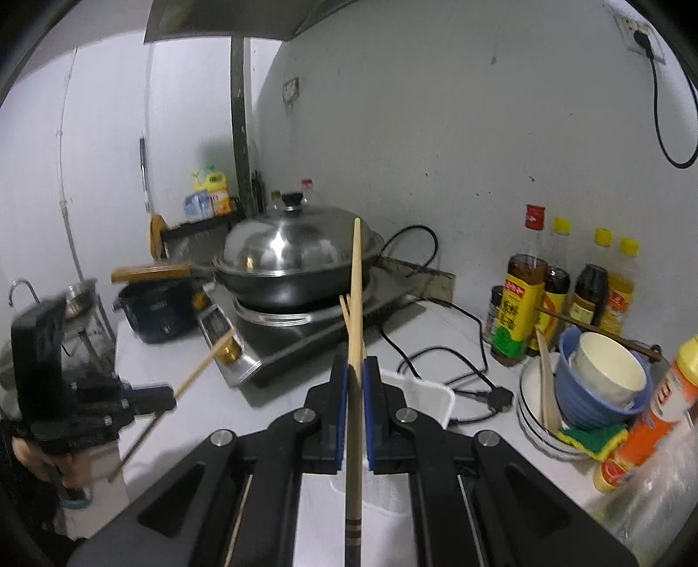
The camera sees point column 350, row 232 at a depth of 43.5 centimeters.
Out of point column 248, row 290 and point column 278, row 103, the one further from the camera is point column 278, row 103.
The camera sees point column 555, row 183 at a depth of 33.3 centimeters.
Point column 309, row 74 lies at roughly 64.1 centimeters from the camera.
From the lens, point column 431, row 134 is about 47.5 centimeters away.
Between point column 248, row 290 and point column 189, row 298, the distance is 25.8 centimeters.
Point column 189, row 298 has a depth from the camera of 53.7 centimeters.
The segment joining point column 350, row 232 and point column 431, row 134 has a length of 29.1 centimeters.
